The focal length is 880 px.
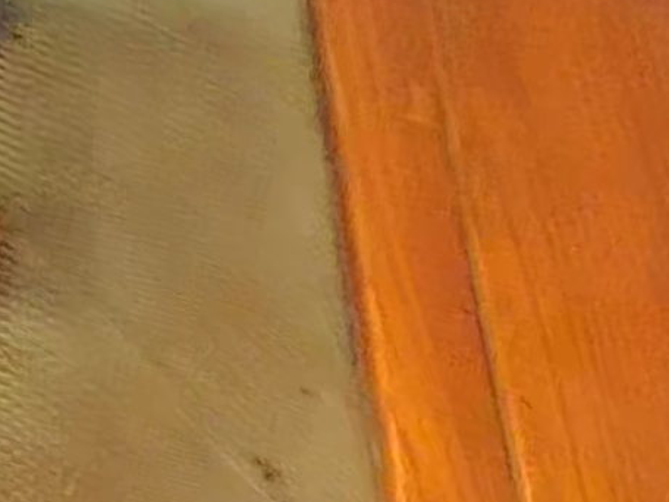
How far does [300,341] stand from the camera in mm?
418

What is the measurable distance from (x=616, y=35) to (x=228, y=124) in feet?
0.637

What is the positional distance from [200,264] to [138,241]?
0.108 feet

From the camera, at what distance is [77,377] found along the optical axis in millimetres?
401

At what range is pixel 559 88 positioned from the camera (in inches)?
17.59

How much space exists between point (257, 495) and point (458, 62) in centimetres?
22.8

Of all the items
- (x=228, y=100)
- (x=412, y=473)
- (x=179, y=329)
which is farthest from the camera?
(x=228, y=100)

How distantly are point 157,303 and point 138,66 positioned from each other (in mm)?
135

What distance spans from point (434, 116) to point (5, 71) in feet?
0.730

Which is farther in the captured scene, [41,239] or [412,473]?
[41,239]

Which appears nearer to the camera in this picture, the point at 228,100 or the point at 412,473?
the point at 412,473

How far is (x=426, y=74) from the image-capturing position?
441mm

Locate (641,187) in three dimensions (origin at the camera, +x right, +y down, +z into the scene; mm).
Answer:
(138, -28, 429)

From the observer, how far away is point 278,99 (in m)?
0.472

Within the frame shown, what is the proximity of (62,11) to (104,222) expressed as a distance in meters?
0.126

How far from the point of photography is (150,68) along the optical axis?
0.469 metres

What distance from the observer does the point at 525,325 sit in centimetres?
39.6

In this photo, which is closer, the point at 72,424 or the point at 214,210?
the point at 72,424

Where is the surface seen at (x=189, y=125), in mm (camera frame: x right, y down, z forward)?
(-76, -65, 460)

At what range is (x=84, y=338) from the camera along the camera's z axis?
40.8cm

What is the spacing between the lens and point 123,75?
0.466 m

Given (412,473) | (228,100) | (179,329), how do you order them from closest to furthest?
(412,473) → (179,329) → (228,100)

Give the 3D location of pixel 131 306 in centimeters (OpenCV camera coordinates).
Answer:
(-9.8, 2.6, 41.5)
